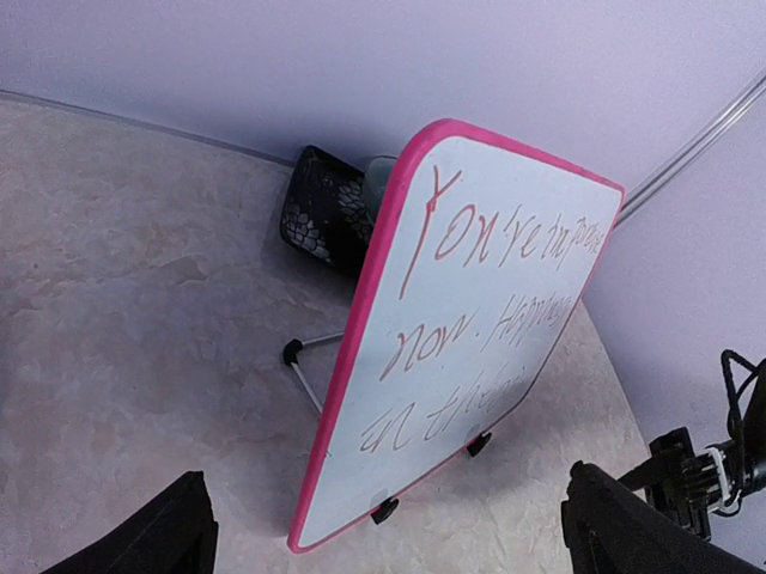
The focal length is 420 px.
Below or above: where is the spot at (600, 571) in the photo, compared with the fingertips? In the photo, the spot at (600, 571) is below the fingertips.
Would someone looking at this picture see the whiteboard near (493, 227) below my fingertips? No.
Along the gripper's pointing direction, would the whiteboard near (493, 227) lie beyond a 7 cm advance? Yes.
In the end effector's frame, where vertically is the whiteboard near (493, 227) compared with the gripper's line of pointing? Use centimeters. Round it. Around 3 cm up, I think.
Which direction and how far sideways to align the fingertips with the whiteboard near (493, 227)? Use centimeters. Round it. From here, 5 cm to the right.
